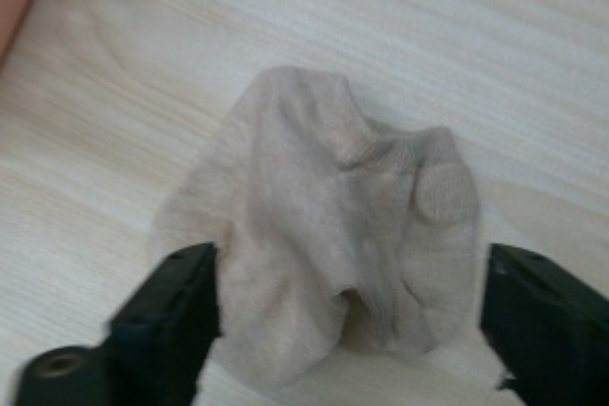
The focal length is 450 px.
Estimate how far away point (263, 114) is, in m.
0.142
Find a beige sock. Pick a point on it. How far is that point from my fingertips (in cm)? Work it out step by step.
Where the fingertips would meet: at (346, 273), depth ≈ 11.2 cm
Beige sock: at (331, 200), depth ≈ 13.1 cm
Forward = object depth - fingertip depth = 13.1 - 11.2 = 1.9 cm
Right of the fingertips ≈ -0.3 cm
Down from the fingertips ≈ -2.0 cm
Distance = √(forward² + right² + down²) = √(1.9² + (-0.3)² + (-2.0)²) = 2.8 cm
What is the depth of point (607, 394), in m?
0.068
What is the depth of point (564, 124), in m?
0.154
